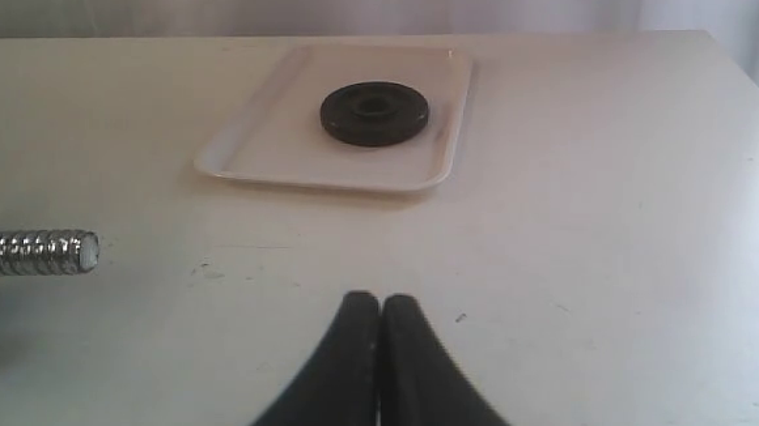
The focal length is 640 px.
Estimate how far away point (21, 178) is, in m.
0.513
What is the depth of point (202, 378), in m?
0.338
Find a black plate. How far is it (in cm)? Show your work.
Position in the image: (376, 114)
Edge pixels: (319, 114), (429, 114)
Apparent size = 429 - 319 = 110 px
True size: about 9.3 cm
Distance = focal length * true size / apparent size = 640 * 9.3 / 110 = 54.1 cm
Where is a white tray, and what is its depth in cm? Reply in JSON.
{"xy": [262, 156], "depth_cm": 52.1}
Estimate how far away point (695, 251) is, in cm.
39.8
